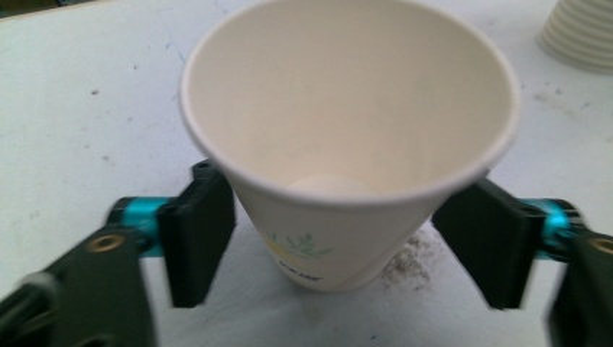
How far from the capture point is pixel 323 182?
125 mm

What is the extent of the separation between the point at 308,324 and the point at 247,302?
0.02m

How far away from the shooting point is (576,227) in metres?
0.07

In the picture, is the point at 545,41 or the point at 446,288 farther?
the point at 545,41

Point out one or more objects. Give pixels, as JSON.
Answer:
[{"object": "single white paper cup", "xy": [347, 145]}]

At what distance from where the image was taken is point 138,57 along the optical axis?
0.23 meters

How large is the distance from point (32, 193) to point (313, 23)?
15.8cm

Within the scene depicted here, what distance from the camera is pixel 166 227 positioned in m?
0.07

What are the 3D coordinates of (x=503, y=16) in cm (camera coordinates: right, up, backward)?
(16.7, 13.2, -26.3)

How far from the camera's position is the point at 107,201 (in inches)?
5.77

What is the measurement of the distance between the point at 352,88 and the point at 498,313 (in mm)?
96

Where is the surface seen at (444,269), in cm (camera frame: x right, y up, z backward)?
(5.5, -3.8, -12.4)

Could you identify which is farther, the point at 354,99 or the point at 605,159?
the point at 605,159

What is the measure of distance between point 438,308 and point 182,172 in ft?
0.42

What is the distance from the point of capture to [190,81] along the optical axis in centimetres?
6.2

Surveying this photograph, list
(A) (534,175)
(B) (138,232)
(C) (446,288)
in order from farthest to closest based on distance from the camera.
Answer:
(A) (534,175)
(C) (446,288)
(B) (138,232)

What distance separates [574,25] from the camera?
0.669 ft

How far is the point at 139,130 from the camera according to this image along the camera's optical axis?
178 millimetres
